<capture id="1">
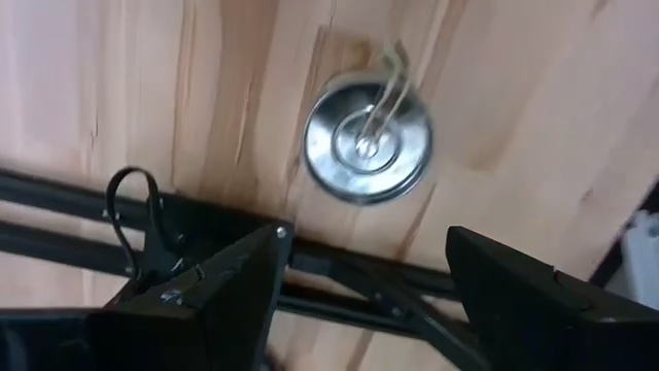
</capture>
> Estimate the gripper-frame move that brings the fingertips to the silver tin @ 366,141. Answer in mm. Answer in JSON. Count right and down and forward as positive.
{"right_mm": 10, "down_mm": -14, "forward_mm": 101}
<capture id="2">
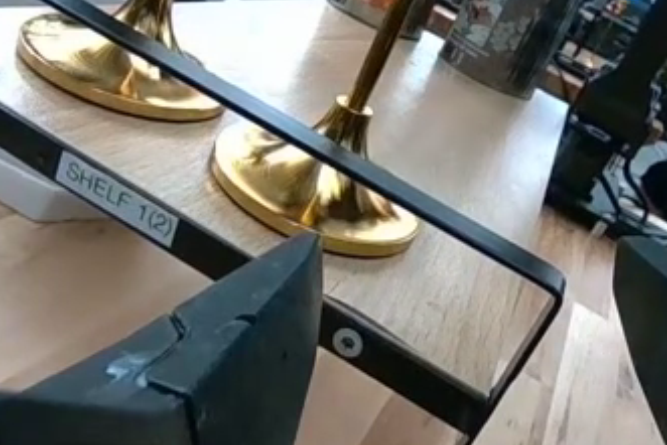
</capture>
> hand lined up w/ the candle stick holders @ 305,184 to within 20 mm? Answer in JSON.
{"result": false}
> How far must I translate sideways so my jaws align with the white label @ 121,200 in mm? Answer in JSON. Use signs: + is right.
{"right_mm": -85}
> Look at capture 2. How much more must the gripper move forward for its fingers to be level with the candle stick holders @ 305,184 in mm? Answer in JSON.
{"result_mm": 75}
